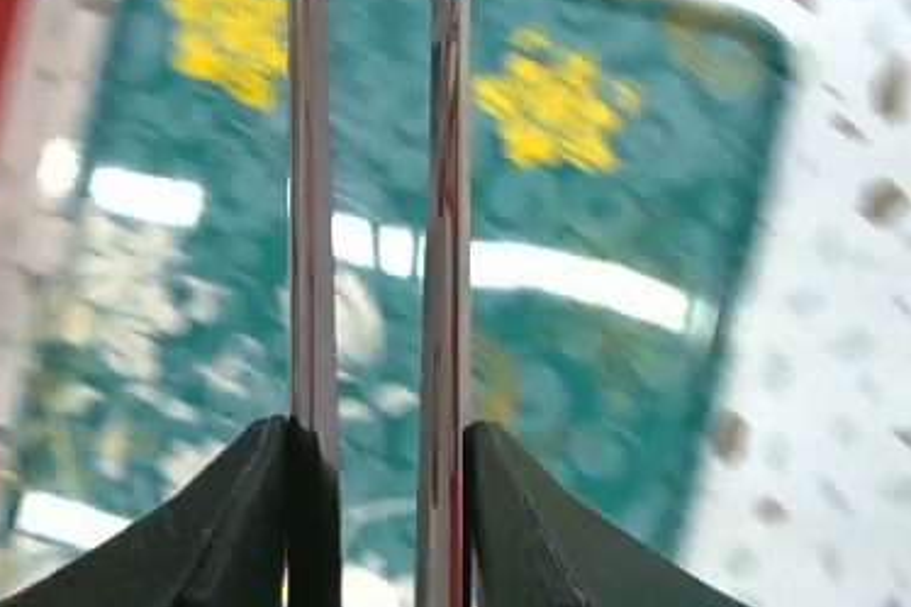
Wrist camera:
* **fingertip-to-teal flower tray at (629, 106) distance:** 27.2 centimetres
